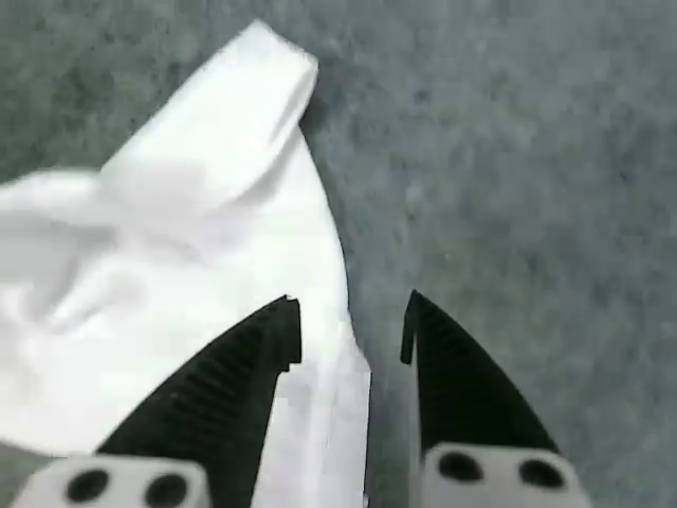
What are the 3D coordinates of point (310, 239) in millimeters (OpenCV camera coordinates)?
(-9, -3, 193)

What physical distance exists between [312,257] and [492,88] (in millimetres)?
97

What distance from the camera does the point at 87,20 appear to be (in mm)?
176

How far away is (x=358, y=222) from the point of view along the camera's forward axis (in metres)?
0.20

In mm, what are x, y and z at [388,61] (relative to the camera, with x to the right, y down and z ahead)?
(21, -71, 184)

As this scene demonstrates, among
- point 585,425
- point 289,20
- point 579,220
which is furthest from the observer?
point 585,425

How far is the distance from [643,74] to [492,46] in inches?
2.49

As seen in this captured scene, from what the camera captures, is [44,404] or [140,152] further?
[44,404]

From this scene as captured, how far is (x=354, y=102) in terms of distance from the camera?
18.7 cm

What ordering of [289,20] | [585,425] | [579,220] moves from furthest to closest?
[585,425] → [579,220] → [289,20]

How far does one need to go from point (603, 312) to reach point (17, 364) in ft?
0.86

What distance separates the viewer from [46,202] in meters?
0.18

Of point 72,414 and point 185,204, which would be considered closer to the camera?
point 185,204

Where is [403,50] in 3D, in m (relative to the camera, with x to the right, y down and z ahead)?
(0.027, -0.075, 0.183)

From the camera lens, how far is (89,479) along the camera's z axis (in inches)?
2.87

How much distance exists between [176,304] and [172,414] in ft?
0.39

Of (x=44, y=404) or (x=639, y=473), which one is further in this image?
(x=639, y=473)

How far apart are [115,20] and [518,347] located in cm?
21.4

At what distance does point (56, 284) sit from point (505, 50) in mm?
203

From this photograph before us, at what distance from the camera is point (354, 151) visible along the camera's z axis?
7.58 inches

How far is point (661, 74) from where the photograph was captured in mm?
191

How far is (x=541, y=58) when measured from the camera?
0.613 ft

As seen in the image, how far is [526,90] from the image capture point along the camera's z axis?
0.19 m
